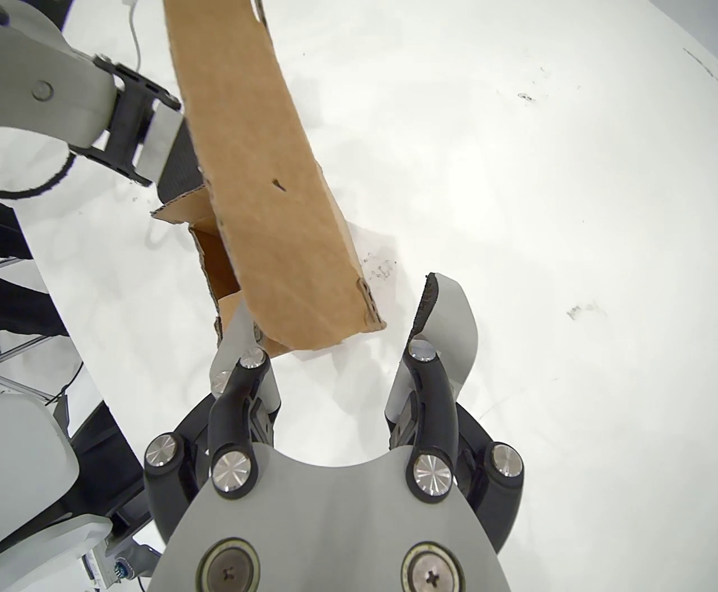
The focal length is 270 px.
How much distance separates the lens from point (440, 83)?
20.5cm

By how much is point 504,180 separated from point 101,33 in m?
0.469

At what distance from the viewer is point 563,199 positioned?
0.182 metres

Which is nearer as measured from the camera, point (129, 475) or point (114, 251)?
point (114, 251)

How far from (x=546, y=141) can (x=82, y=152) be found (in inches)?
11.32

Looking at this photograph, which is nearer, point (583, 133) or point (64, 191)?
point (583, 133)

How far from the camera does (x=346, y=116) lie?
0.724ft

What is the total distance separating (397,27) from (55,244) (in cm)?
40.0

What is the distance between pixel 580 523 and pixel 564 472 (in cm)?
3.8

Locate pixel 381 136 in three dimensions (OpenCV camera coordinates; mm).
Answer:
(34, -122, 214)

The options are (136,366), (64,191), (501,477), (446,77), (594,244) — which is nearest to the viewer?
(501,477)

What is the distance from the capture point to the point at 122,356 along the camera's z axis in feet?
0.836

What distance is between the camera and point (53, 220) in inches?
11.36

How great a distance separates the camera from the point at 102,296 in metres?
0.265

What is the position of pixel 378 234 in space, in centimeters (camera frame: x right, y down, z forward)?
(2.9, -4.2, 21.0)

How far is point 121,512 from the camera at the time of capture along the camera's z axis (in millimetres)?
644

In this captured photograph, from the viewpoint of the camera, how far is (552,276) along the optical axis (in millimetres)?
181

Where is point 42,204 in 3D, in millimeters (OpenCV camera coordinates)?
(-332, -96, 294)

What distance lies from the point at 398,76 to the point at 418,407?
0.250m

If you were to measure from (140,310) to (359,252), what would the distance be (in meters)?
0.209

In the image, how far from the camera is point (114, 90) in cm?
12.4

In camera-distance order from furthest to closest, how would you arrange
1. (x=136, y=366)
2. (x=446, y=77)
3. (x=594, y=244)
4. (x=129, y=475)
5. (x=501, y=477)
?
(x=129, y=475), (x=136, y=366), (x=446, y=77), (x=594, y=244), (x=501, y=477)

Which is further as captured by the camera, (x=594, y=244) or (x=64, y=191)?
(x=64, y=191)
